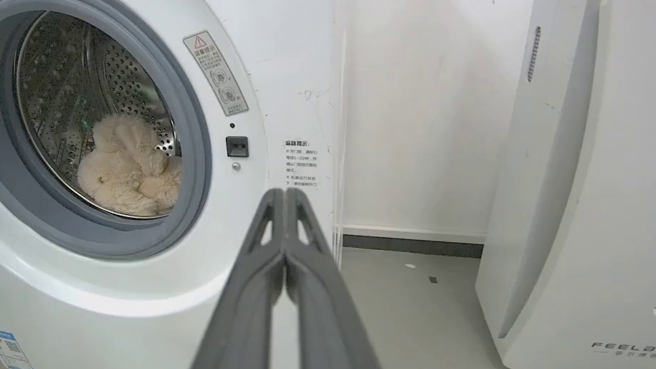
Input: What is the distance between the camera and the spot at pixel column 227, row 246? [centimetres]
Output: 40.8 cm
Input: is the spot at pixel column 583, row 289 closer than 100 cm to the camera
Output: Yes
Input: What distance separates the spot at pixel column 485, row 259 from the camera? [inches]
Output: 30.3 in
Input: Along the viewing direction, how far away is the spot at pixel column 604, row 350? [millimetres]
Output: 616 mm
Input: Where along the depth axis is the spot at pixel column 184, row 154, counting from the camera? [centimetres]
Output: 35.5 cm
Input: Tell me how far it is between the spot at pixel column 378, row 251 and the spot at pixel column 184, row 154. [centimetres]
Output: 75.4 cm
